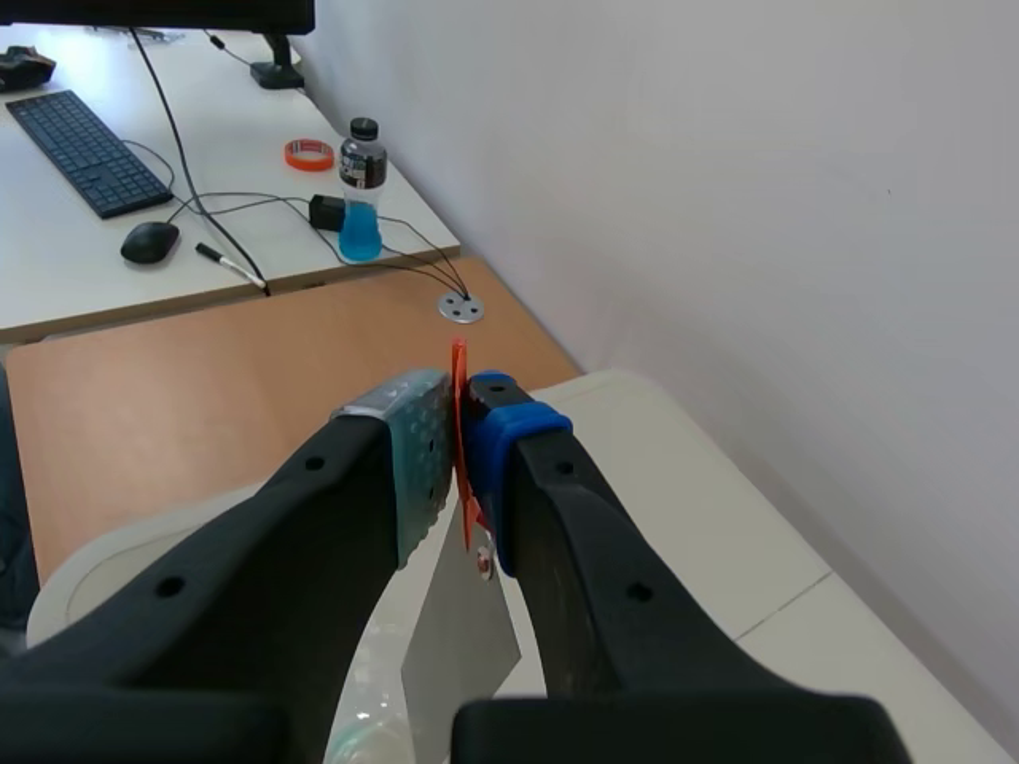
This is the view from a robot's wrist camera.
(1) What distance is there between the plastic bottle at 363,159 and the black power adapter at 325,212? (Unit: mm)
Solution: around 165mm
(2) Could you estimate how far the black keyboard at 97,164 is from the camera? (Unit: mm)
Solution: around 1025mm
